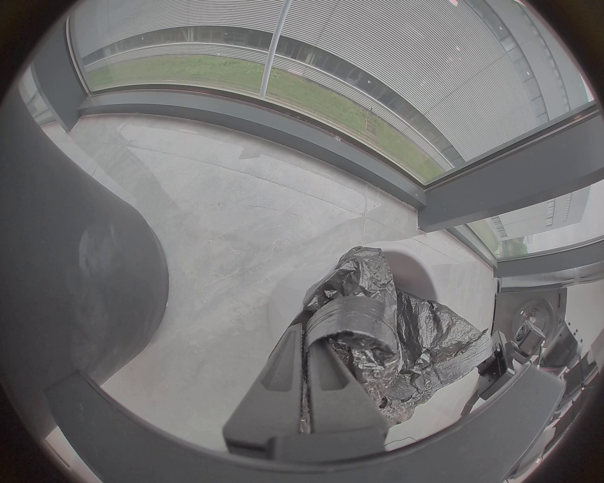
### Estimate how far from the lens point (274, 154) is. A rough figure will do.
385 millimeters.

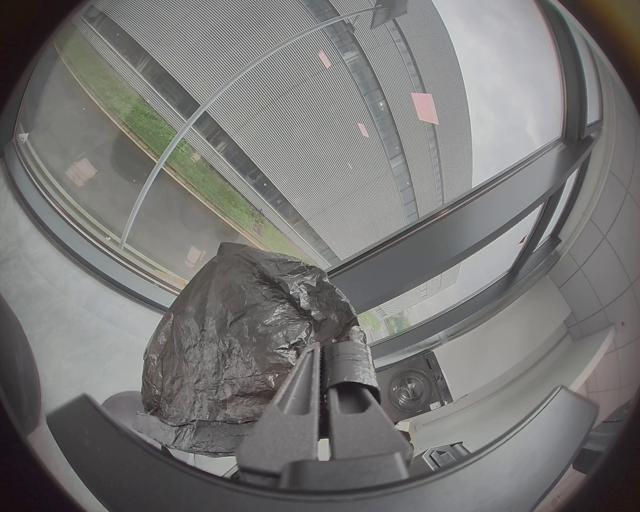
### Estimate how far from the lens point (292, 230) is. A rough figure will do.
464 millimeters.

